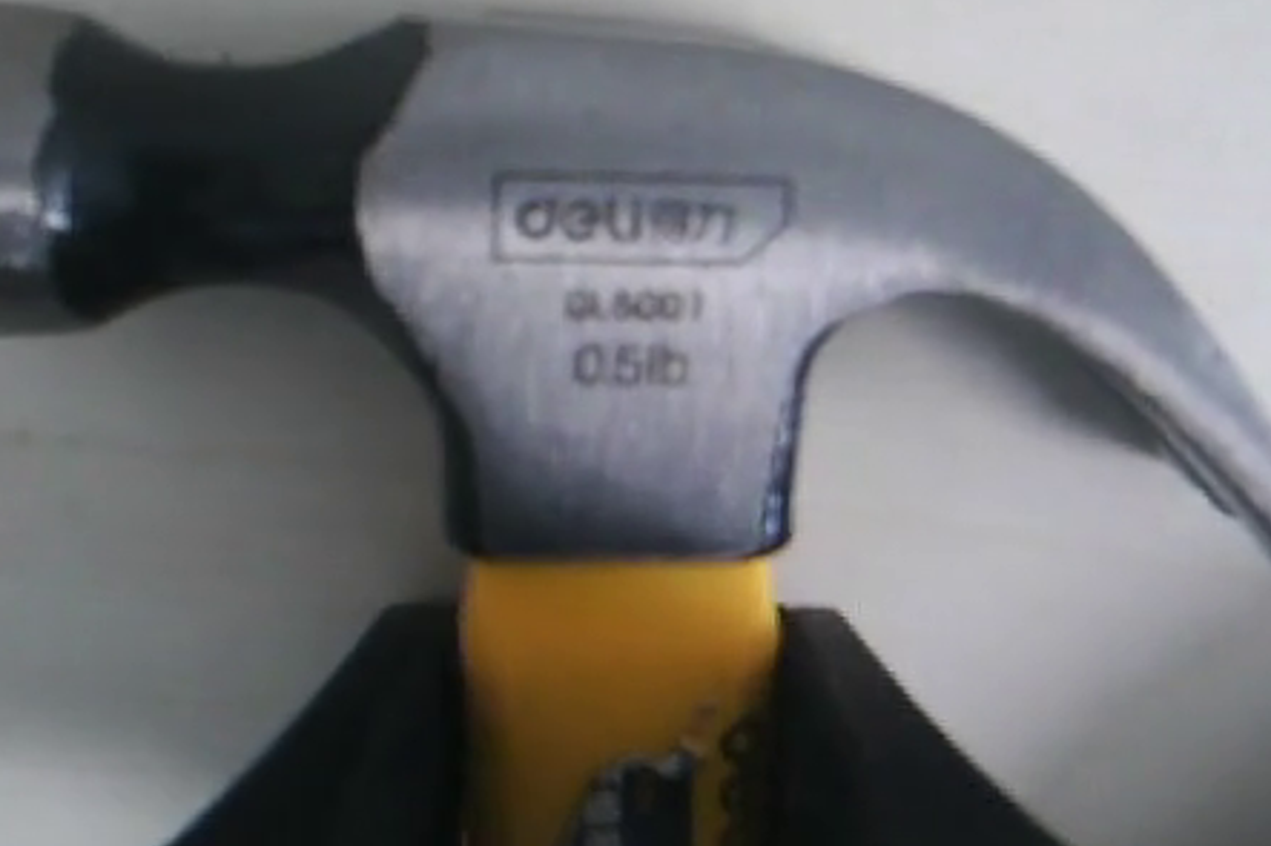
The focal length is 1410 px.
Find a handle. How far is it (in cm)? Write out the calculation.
Location: (615, 675)
Opposite edges: (471, 821), (761, 821)
Span in pixels = 761 − 471 = 290 px
Physical span ≈ 2.2 cm
Distance from the camera = focal length × physical span ÷ span in pixels = 1410 × 2.2 ÷ 290 = 10.7 cm
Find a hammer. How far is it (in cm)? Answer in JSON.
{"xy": [606, 236], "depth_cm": 9.3}
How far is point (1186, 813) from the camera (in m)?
0.14
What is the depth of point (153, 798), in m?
0.13
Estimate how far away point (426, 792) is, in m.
0.10
